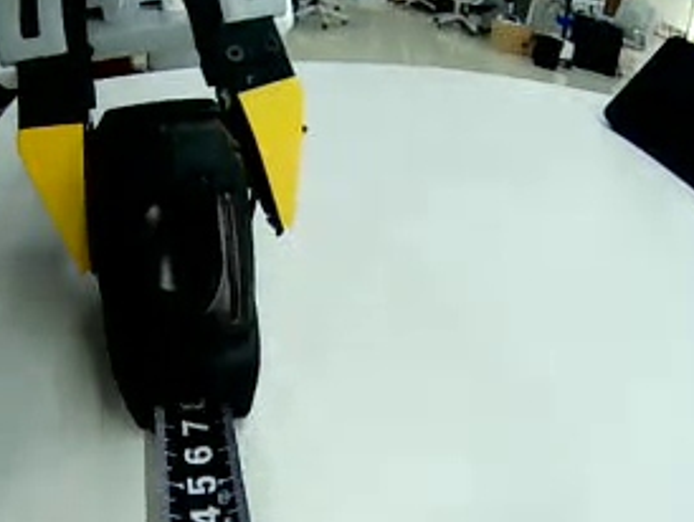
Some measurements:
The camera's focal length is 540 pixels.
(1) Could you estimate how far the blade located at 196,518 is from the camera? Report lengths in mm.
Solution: About 120 mm.
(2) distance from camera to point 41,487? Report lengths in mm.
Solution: About 128 mm.
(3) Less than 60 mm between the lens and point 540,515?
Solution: No.
